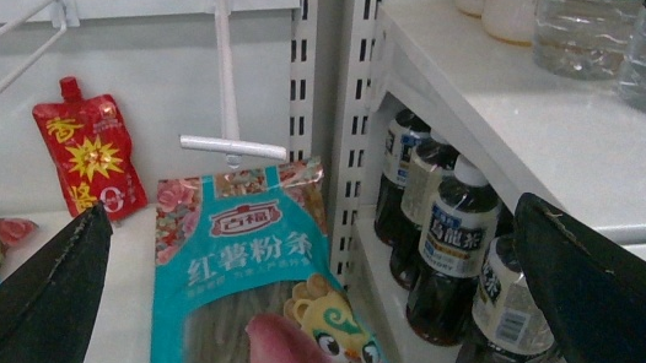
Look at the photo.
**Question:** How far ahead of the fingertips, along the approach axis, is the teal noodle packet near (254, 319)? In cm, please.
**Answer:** Approx. 19.0 cm.

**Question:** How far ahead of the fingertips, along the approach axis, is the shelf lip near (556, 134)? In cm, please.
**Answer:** Approx. 17.5 cm.

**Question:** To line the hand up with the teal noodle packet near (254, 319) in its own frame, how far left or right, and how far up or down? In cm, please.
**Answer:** Left 1.5 cm / down 28.4 cm.

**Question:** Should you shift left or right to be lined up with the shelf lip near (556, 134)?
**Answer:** Right.

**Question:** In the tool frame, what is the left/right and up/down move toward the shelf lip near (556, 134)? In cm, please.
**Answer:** Right 17.1 cm / down 9.1 cm.

